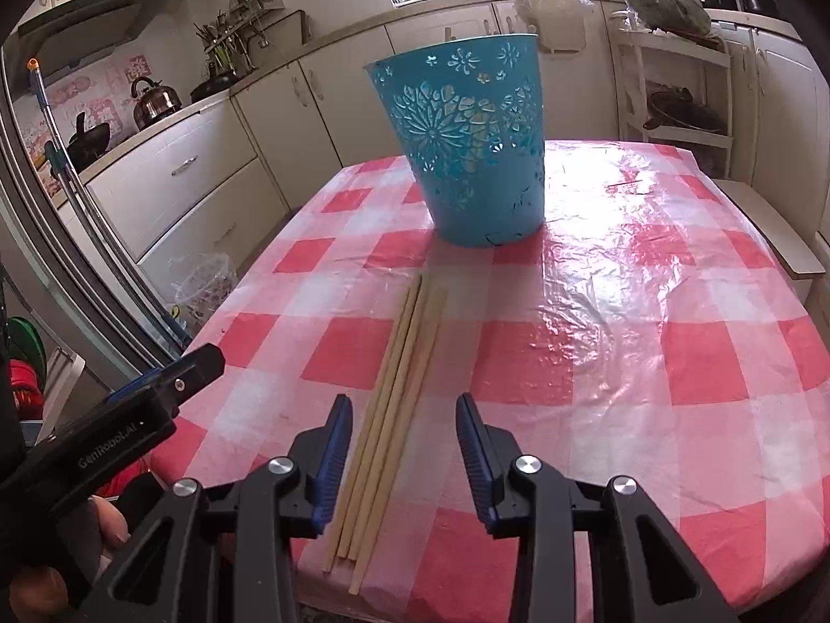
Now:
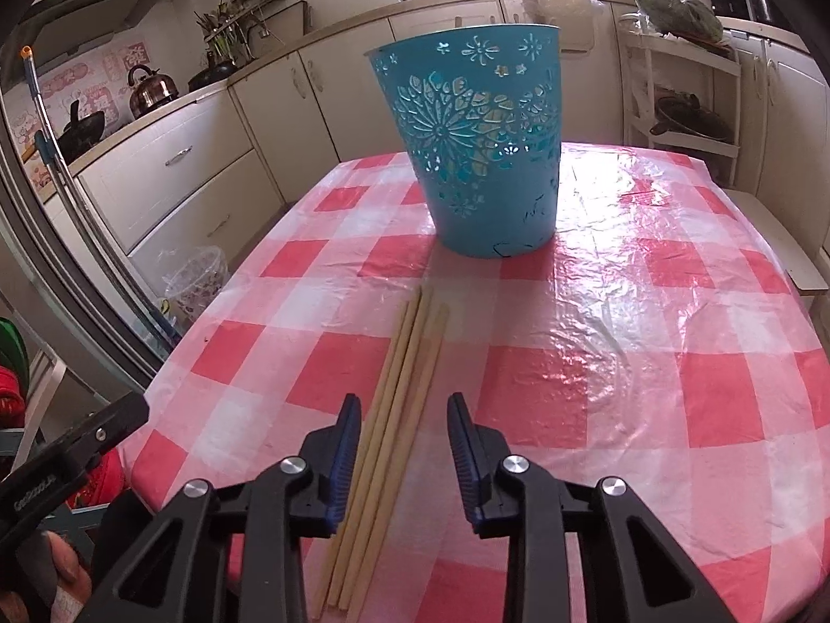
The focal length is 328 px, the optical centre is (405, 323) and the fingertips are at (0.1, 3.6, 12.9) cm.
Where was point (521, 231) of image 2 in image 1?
[510, 221]
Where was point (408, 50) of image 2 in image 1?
[402, 63]
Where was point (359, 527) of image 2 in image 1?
[365, 487]
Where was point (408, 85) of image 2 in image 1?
[403, 94]
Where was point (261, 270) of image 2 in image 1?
[273, 267]
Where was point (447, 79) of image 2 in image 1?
[436, 88]
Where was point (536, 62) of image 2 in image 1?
[514, 68]
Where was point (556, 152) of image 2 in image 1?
[539, 148]
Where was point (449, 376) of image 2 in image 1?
[447, 350]
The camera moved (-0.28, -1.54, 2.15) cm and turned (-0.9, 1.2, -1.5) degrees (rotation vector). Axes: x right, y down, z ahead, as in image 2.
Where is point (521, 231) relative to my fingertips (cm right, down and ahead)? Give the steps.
Match in image 1: (510, 221)
Lens distortion: small
With the camera's turn undone = (510, 221) rotated by (0.9, -1.2, 1.5) degrees = (506, 219)
Shift in x = 506 - 521 = -15 px
Pixels from centre = 506 - 405 = 101 px
Depth = (focal length × move right - pixels from centre × move ahead) / shift = (328 × (-0.28) - 101 × 2.15) / (-15) = (-91.84 - 217.15) / (-15) = -308.99 / (-15) = 20.6 cm
Right of the camera ≈ 7.9 cm
Down from the camera ≈ -6.2 cm
From the fingertips = (right, down, depth) - fingertips = (7.9, -6.2, 20.6) - (0.1, 3.6, 12.9) = (7.8, -9.8, 7.7) cm
Between the fingers? no
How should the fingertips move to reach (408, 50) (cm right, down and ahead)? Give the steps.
Match in image 1: (402, 63)
Lens distortion: too large to triangulate
Depth by eye ≈ 12.6 cm
Right of the camera ≈ 0.2 cm
Down from the camera ≈ -14.2 cm
From the fingertips = (right, down, depth) - fingertips = (0.2, -14.2, 12.6) - (0.1, 3.6, 12.9) = (0.1, -17.8, -0.3) cm
Between the fingers? no
